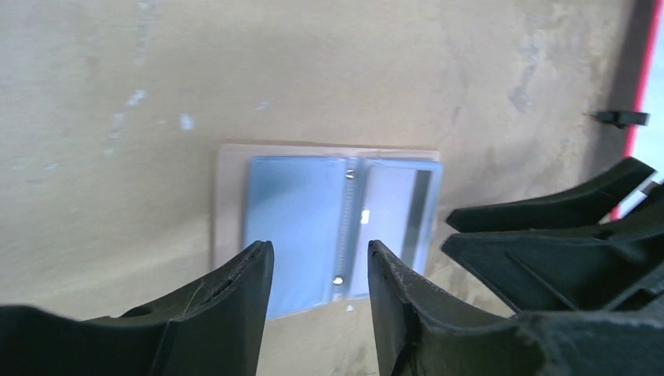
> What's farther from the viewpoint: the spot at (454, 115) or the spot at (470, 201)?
The spot at (470, 201), it's more distant.
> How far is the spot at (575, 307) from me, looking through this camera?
Around 180 mm.
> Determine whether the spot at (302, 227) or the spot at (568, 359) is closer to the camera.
Pretty sure it's the spot at (568, 359).
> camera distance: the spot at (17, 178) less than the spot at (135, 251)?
yes
